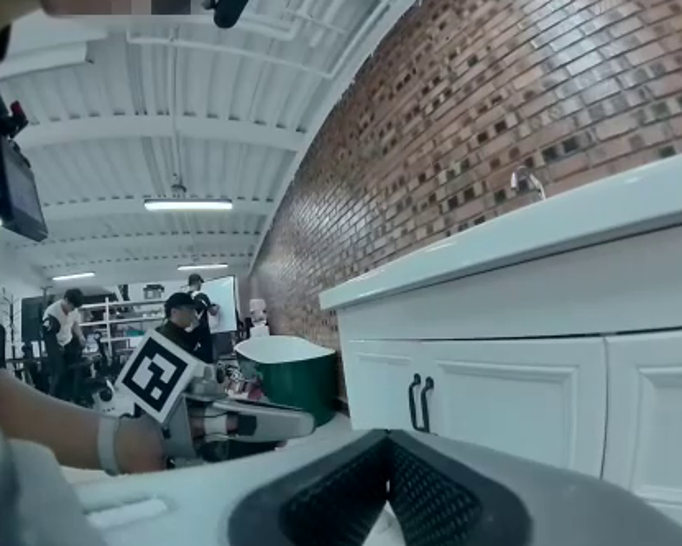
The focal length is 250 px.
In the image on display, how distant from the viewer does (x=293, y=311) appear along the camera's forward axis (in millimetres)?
2960

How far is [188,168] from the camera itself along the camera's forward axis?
3.180 meters

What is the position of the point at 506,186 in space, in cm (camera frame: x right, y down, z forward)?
(52.9, -30.1, 69.4)

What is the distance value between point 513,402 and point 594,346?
0.130 m

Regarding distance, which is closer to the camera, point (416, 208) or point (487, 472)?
point (487, 472)

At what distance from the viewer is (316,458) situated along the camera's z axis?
0.073 m

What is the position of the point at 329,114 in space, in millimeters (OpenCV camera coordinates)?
(-138, -1388, 2059)

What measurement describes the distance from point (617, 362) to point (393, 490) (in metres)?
0.252

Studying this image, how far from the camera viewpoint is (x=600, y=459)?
13.0cm

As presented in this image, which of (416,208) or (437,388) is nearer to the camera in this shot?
(437,388)

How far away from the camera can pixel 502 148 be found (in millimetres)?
704

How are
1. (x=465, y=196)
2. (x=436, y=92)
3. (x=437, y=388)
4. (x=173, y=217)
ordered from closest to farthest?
(x=437, y=388), (x=465, y=196), (x=436, y=92), (x=173, y=217)

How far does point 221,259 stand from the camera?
230.50 inches

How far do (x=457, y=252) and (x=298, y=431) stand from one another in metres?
0.279

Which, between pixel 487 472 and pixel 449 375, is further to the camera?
pixel 449 375

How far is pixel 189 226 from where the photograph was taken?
188.25 inches

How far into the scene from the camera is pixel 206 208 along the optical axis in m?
3.419

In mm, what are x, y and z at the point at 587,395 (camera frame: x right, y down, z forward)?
(254, 124, 162)

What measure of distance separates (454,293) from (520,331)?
0.380ft

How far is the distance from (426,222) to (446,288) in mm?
744

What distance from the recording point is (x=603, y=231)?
0.146 metres

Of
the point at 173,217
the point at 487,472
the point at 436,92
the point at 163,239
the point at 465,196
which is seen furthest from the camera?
the point at 163,239

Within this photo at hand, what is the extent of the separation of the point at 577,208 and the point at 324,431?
1.861m
